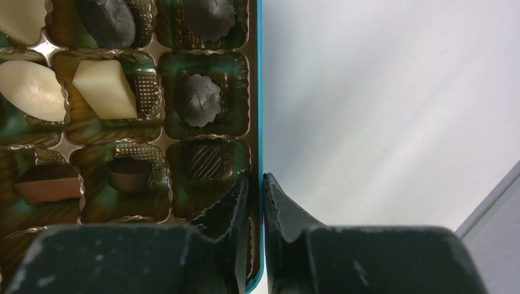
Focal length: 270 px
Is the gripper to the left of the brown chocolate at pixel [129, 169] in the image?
No
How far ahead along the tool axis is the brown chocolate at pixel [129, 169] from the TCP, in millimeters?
Around 7 mm
